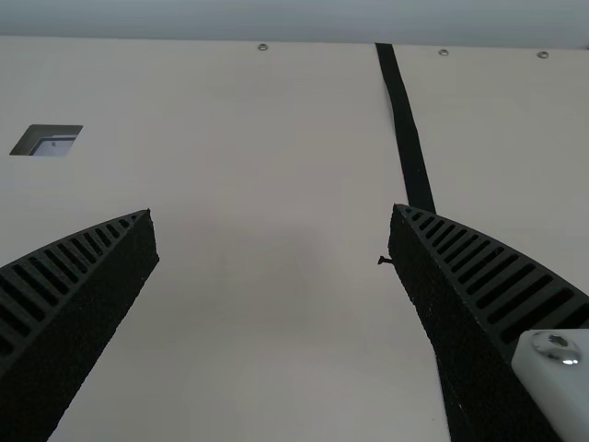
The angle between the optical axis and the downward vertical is 36 degrees.
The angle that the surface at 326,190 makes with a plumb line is 90 degrees.
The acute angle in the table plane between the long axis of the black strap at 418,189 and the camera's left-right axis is 89 degrees.
